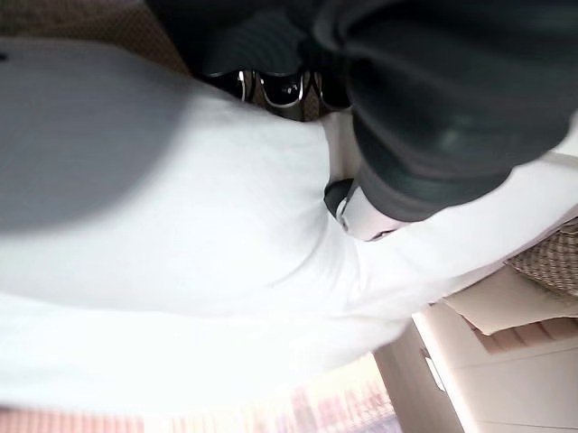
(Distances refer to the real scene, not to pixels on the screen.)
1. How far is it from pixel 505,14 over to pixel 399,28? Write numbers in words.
three centimetres
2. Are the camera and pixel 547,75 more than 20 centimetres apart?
no
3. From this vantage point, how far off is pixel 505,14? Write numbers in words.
nine centimetres
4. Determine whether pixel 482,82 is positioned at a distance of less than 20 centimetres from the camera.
yes
